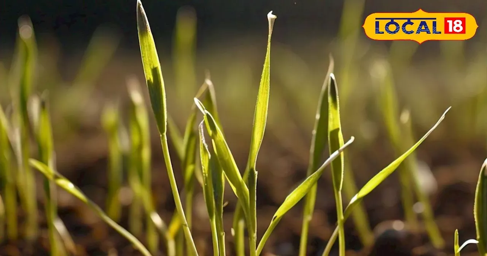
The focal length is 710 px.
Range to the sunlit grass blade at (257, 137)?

Roughly 29.0 cm.

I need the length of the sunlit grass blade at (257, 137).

Roughly 9.9 cm.

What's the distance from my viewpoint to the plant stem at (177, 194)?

Roughly 29.2 cm.

